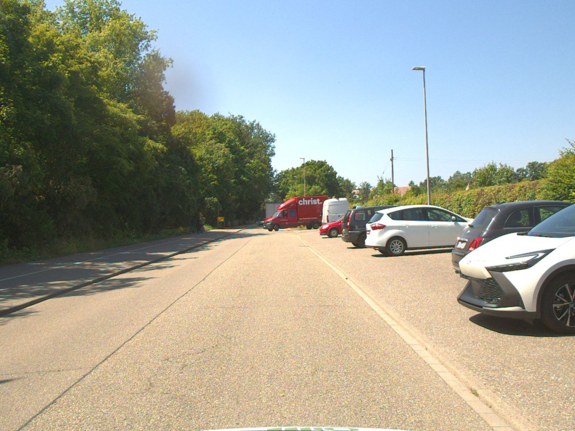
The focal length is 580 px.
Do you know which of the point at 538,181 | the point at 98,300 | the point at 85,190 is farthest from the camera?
the point at 85,190

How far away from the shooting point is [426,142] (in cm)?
2977

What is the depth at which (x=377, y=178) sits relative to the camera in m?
77.0

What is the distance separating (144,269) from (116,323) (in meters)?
10.8

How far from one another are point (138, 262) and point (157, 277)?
21.0 ft

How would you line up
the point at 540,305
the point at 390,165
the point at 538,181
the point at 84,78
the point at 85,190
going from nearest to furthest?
the point at 540,305 → the point at 538,181 → the point at 85,190 → the point at 84,78 → the point at 390,165

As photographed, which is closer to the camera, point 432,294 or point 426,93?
point 432,294

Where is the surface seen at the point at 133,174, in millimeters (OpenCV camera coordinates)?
(-10441, -2638, 39176)

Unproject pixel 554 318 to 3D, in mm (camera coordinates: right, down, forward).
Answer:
(3138, 1151, 6851)

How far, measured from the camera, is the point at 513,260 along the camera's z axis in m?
6.89

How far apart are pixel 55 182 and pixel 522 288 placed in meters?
23.2

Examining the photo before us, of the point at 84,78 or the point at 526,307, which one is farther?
the point at 84,78

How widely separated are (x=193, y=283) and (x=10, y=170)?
1217 centimetres

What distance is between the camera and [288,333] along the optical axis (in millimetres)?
7484

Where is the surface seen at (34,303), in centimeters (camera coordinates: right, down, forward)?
(-512, 170, 1168)

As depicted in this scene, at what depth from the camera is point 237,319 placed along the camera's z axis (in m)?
8.45

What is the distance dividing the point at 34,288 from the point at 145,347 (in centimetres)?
808

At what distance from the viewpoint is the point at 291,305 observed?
979cm

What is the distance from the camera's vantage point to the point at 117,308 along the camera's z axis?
33.4 feet

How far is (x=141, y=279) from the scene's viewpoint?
15491 millimetres

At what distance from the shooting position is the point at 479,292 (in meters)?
7.92

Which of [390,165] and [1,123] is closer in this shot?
[1,123]

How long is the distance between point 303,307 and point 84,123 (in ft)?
81.6
